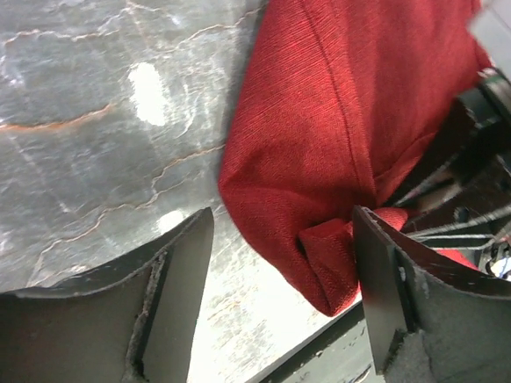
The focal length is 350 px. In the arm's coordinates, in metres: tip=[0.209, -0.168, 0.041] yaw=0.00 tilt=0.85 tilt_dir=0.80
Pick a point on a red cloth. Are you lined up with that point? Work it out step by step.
Red cloth: at (365, 53)
Going straight down, the gripper lands at: (252, 200)
Error right in the picture ~ 0.088 m
Error up in the picture ~ 0.069 m
Picture right, in the arm's axes = (cos(yaw), sin(yaw)) = (cos(0.00), sin(0.00)) = (1.000, 0.000)
Picture up, in the arm's axes = (-sin(yaw), cos(yaw)) = (0.000, 1.000)
Move = error right * picture right + error up * picture up = 0.088 * (1.000, 0.000) + 0.069 * (0.000, 1.000) = (0.088, 0.069) m
Target = tip + move = (0.209, -0.168) + (0.088, 0.069) = (0.297, -0.099) m
Distance to move = sqrt(0.088**2 + 0.069**2) = 0.112 m
Lined up (within 0.02 m)? 0.112 >= 0.02, so no
